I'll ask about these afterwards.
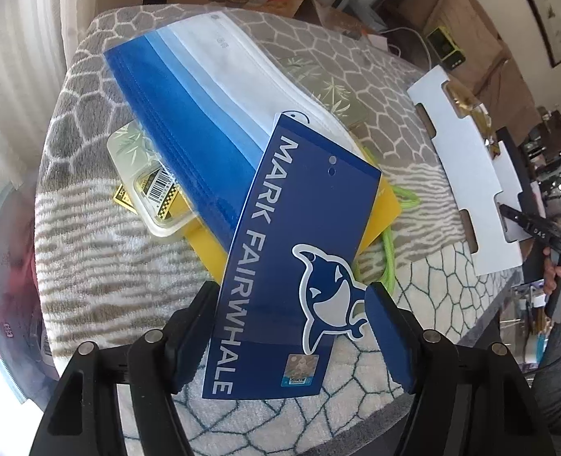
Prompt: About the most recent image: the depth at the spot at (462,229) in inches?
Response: 9.1 inches

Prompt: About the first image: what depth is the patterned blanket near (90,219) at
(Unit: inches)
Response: 4.0 inches

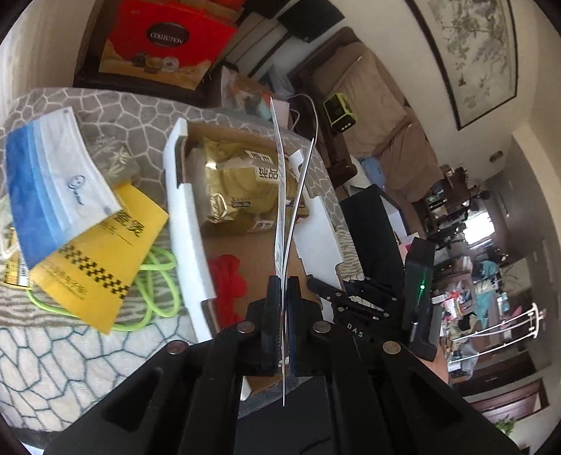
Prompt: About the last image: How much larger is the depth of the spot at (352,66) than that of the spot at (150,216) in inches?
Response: 24.6 inches

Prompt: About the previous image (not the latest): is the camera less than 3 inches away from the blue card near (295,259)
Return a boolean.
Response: false

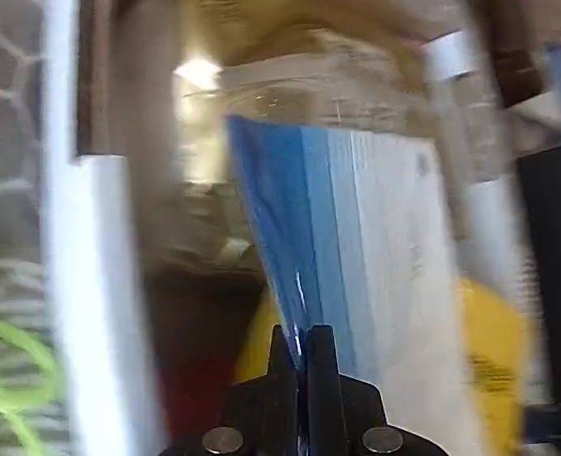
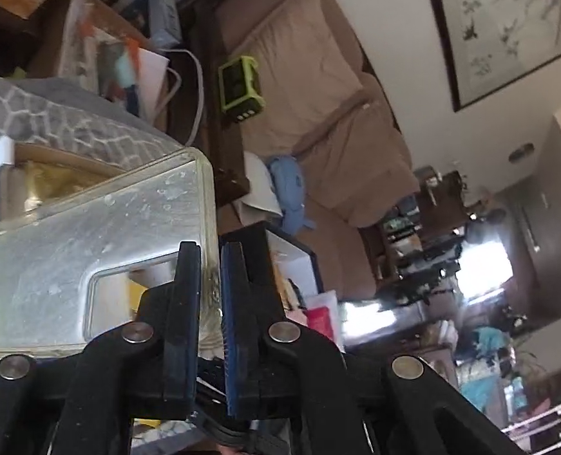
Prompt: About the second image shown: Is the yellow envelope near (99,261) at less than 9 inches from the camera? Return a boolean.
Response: true

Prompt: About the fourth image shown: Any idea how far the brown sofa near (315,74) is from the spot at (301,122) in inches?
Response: 7.0 inches

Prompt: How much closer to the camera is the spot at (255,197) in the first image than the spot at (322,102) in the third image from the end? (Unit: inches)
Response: 25.4 inches

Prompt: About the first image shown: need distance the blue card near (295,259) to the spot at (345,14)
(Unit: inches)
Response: 32.6 inches

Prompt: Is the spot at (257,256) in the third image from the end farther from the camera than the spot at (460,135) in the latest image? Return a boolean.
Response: false

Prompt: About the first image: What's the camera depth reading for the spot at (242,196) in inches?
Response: 4.4 inches

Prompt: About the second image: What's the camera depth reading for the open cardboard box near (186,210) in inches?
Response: 6.3 inches

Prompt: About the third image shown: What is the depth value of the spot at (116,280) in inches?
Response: 3.8 inches

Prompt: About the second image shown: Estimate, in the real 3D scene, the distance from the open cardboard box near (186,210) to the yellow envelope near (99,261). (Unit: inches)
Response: 3.3 inches

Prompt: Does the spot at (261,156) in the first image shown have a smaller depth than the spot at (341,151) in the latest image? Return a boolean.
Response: true

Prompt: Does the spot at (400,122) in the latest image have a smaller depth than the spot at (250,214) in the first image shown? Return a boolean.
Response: false

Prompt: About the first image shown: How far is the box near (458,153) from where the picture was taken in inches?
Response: 8.7 inches

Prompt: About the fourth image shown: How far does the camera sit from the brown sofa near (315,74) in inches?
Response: 48.5 inches

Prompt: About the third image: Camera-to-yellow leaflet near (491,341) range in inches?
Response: 7.3 inches

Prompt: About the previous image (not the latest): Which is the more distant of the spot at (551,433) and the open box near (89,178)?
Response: the spot at (551,433)

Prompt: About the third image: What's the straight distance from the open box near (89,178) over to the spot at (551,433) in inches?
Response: 10.0 inches

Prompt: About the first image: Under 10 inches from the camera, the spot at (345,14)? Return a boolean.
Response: false

